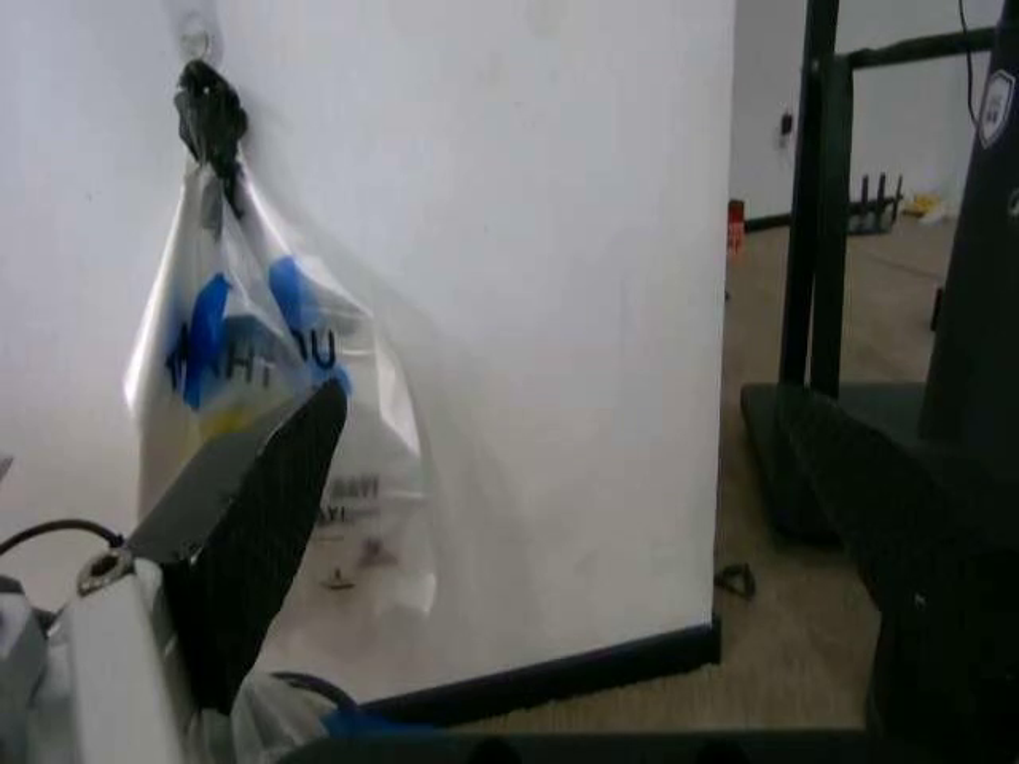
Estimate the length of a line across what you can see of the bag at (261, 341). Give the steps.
Physical size ≈ 21.1 cm
Edge pixels: (133, 356), (378, 328)
Apparent size = √((378 - 133)² + (356 - 328)²) = 247 px
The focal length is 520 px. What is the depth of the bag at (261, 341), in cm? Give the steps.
Depth = focal length × physical size / apparent size = 520 × 21.1 / 247 = 44.4 cm
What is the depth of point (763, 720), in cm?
65.0
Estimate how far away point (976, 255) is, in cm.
43.1
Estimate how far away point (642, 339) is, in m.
0.58
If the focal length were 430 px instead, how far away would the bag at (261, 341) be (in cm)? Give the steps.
Depth = focal length × physical size / apparent size = 430 × 21.1 / 247 = 36.7 cm
